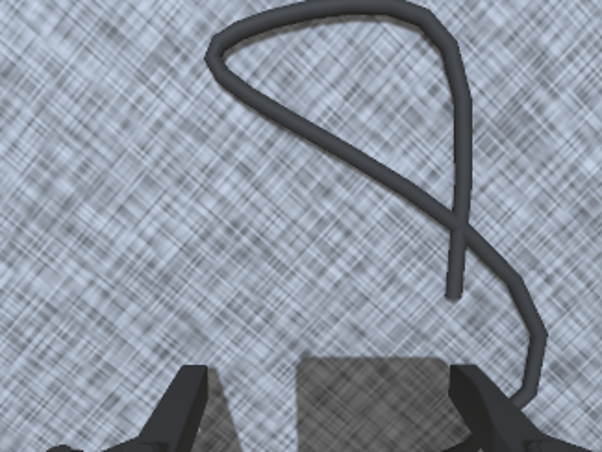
How far away does point column 76, row 434 sit from the point where this was shot (cm)? 14.7
Point column 130, row 323 to point column 178, row 41, how far (cm)? 7.6
Estimate the camera's range to point column 178, row 41. Use cm. 13.6
Depth reading at point column 258, row 399 (cm)? 14.8
